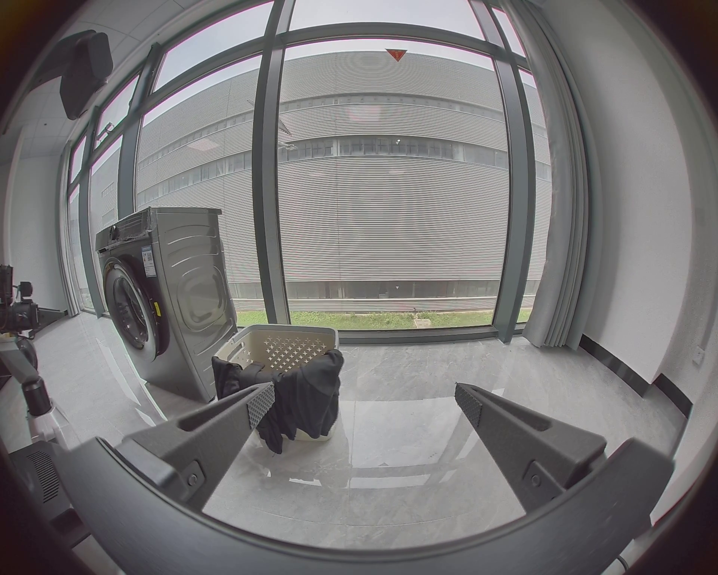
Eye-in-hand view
How distant is the clothes near [300, 404] from point [315, 283], in centimetres? -> 81.0cm
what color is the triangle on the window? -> red
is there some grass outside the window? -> yes, there's a strip of grass outside.
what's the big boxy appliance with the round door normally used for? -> it's used for washing clothes.
